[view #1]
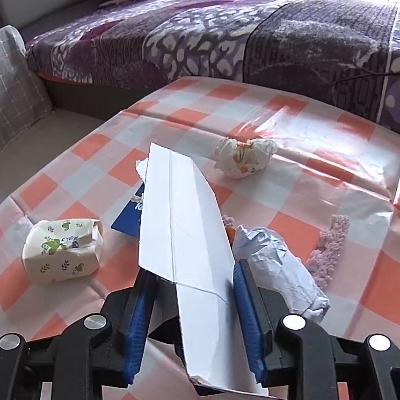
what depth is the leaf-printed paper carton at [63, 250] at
256 mm
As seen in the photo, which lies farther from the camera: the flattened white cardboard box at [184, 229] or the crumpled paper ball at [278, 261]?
the crumpled paper ball
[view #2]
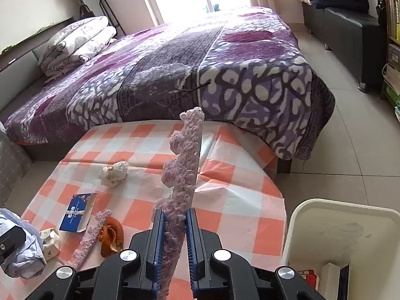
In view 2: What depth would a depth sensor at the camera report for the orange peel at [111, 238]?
317 mm
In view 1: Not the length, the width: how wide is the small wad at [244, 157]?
38 mm
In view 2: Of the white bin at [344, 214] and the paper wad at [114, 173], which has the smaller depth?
the white bin
